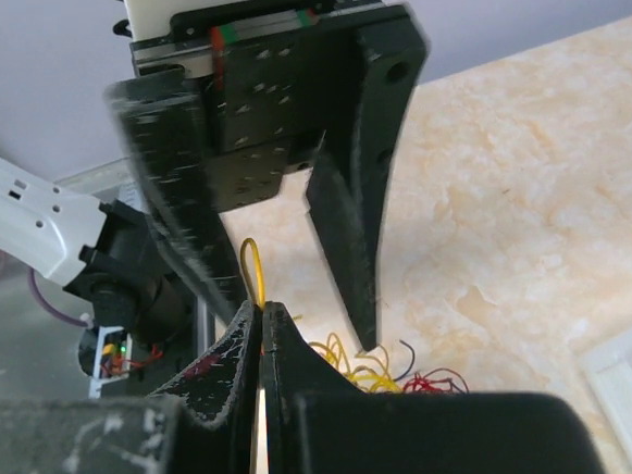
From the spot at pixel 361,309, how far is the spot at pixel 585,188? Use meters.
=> 0.372 meters
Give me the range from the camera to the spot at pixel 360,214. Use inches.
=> 6.7 inches
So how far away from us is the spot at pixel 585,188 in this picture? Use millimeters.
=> 466 millimeters
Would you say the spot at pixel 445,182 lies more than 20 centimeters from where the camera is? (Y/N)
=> Y
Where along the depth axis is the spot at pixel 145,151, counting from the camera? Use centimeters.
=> 12.5 centimeters
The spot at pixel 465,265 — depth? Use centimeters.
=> 44.6 centimeters
